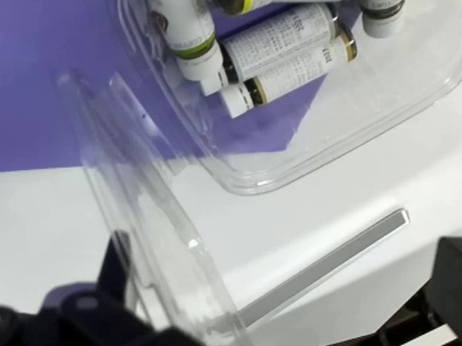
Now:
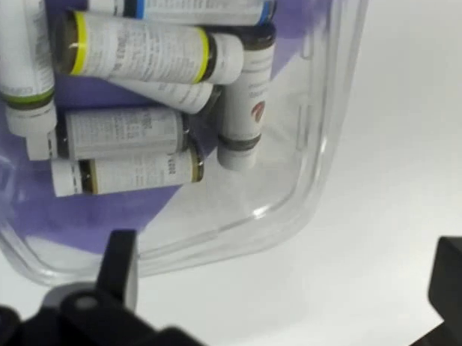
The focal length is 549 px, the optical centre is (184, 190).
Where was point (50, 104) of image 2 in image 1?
[215, 43]
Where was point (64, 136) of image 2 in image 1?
[229, 65]
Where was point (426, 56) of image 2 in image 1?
out of view
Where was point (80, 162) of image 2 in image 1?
[246, 82]
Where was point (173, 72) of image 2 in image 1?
out of view
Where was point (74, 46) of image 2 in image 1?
out of view
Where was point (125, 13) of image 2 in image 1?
out of view
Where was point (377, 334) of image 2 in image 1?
out of view
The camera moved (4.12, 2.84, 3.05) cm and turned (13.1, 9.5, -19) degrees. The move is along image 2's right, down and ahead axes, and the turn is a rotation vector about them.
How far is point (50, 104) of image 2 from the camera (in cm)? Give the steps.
Match in image 1: (215, 43)
Lens distortion: small
Corrected for the turn = (215, 43) rotated by (-13.1, -9.5, 19) degrees = (150, 173)
Disparity in x = 150 - 50 = 100 px
Pixels from centre = 150 - 184 = -34 px
Depth = (focal length · move right - pixels from centre · move ahead) / disparity = (549 · 4.12 - (-34) · 3.05) / 100 = (2261.88 - (-103.7)) / 100 = 2365.58 / 100 = 23.7 cm
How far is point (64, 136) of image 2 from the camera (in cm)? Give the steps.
Match in image 1: (229, 65)
Lens distortion: small
Corrected for the turn = (229, 65) rotated by (-13.1, -9.5, 19) degrees = (156, 197)
Disparity in x = 156 - 64 = 92 px
Pixels from centre = 156 - 184 = -28 px
Depth = (focal length · move right - pixels from centre · move ahead) / disparity = (549 · 4.12 - (-28) · 3.05) / 92 = (2261.88 - (-85.4)) / 92 = 2347.28 / 92 = 25.5 cm
